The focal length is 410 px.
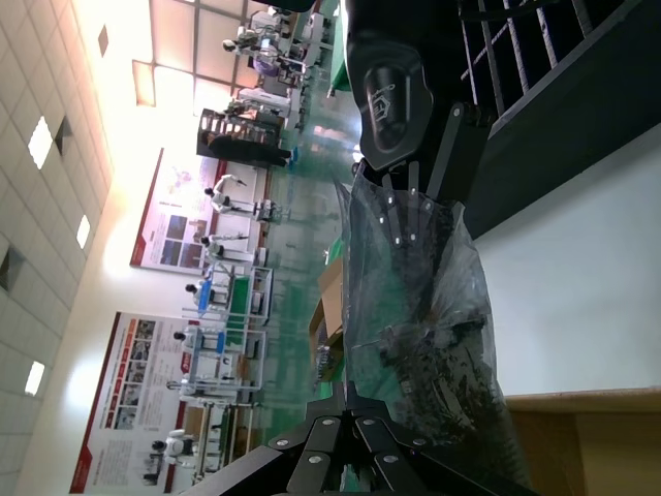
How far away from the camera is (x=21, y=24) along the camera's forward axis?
4.225 m

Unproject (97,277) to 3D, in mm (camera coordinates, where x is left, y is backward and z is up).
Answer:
(4119, -7202, -562)

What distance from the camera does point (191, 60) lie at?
7.440 meters

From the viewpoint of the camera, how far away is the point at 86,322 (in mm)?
6920

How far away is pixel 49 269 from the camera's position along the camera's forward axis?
587.7 centimetres

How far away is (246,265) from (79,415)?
11.795ft

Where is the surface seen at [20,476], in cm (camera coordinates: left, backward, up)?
(459.7, -600.4, -344.8)

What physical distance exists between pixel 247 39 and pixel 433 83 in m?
6.686

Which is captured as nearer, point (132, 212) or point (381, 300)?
point (381, 300)

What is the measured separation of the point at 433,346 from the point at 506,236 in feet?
1.408

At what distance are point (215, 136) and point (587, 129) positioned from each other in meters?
7.597

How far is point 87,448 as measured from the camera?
6335mm

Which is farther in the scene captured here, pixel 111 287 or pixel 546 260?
pixel 111 287

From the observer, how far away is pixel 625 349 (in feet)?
1.264

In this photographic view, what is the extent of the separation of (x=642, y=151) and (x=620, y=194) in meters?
0.046

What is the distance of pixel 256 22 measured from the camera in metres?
6.116

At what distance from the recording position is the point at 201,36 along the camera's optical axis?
702.2cm

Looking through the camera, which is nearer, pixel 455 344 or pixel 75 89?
pixel 455 344

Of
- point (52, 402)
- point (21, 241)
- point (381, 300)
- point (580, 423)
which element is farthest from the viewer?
point (52, 402)

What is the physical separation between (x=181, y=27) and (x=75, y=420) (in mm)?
6714

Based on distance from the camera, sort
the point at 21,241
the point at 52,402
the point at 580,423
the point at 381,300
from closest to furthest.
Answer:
the point at 381,300 → the point at 580,423 → the point at 21,241 → the point at 52,402

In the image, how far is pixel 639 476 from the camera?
35.2 centimetres

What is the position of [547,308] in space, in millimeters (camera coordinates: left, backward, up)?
(-263, -480, -74)
